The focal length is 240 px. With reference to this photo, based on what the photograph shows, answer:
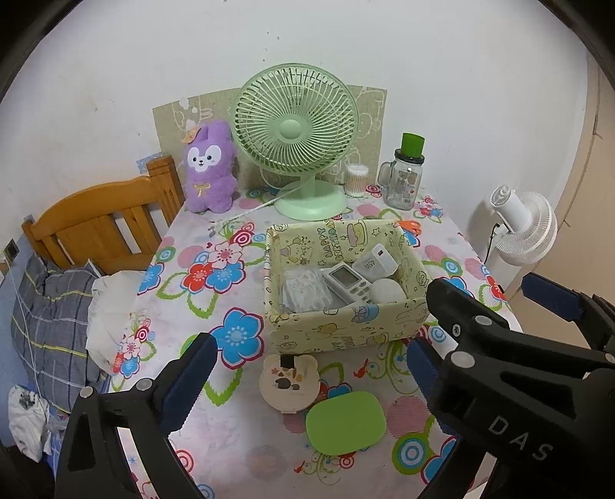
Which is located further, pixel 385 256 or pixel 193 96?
pixel 193 96

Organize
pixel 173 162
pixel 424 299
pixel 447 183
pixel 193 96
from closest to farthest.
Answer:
pixel 424 299 → pixel 193 96 → pixel 173 162 → pixel 447 183

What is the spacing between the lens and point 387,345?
1.003 ft

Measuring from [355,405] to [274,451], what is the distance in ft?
0.364

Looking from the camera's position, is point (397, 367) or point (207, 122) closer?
point (397, 367)

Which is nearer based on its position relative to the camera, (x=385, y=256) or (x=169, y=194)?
(x=385, y=256)

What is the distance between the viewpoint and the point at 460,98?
1.431ft

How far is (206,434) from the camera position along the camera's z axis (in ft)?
0.702

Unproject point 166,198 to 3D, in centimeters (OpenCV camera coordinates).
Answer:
(-40.1, -19.5, 55.1)

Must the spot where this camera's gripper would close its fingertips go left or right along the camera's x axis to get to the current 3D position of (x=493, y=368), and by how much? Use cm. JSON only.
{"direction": "right", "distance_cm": 5.1}

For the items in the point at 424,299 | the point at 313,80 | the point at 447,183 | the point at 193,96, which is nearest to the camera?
the point at 424,299

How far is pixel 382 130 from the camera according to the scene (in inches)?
20.76

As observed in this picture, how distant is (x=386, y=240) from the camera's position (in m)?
0.361

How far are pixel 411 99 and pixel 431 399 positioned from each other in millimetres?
671

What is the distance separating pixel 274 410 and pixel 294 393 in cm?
3.4

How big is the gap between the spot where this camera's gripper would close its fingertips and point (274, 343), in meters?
0.145

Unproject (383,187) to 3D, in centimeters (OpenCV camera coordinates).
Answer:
(18.7, -20.6, 55.9)

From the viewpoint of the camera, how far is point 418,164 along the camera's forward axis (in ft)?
1.487

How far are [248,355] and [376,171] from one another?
1.886ft

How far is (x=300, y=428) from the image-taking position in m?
0.230

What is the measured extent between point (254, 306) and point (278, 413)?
0.166 meters

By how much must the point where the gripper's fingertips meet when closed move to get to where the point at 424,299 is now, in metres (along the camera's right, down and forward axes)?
(0.126, 0.000, 0.108)

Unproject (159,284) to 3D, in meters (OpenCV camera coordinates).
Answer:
(-0.282, 0.030, 0.378)

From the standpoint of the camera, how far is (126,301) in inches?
16.34

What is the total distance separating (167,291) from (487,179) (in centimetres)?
100.5

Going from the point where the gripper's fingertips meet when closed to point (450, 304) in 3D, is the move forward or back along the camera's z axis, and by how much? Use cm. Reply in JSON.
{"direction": "back", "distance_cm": 4.0}

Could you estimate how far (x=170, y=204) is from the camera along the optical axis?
566 mm
